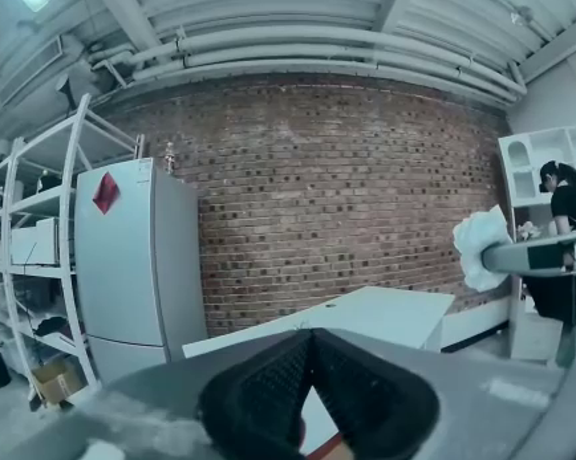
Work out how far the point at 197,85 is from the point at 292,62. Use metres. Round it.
0.80 m.

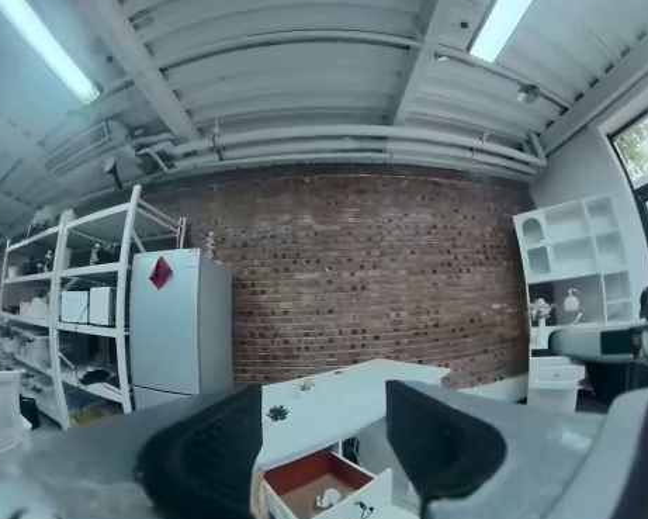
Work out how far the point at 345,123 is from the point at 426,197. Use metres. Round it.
1.01 m.

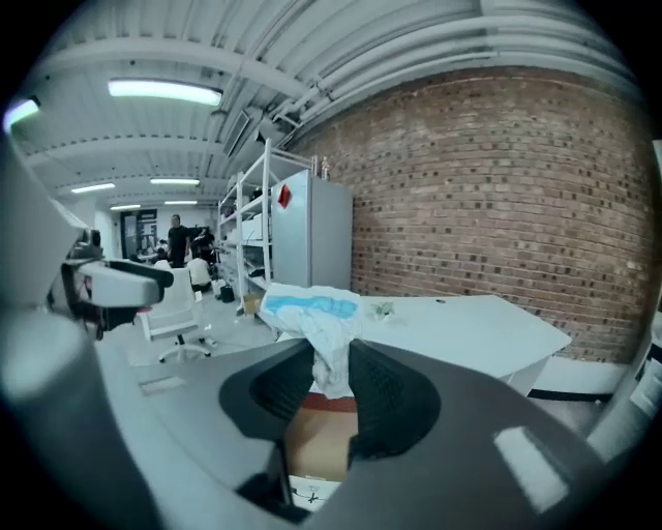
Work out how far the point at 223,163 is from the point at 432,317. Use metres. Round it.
4.61 m.

